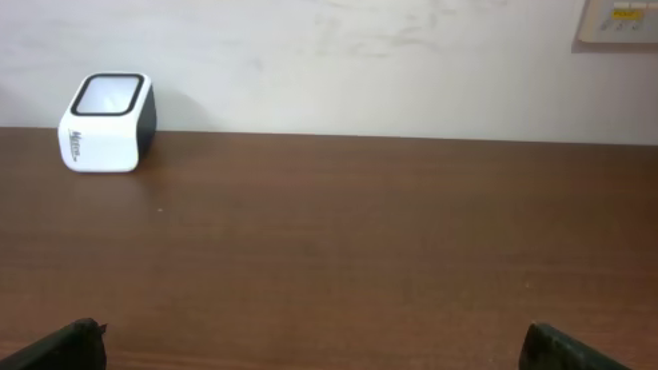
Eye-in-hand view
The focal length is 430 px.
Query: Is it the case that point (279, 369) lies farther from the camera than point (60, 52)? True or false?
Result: False.
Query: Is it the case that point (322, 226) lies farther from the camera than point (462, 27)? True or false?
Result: False.
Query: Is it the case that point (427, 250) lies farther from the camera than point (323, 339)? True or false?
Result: True.
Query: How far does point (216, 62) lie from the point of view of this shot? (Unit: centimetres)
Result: The camera is 58.3 cm from point (216, 62).
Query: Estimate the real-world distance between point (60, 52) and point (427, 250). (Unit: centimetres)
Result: Around 54.4 cm, point to point.
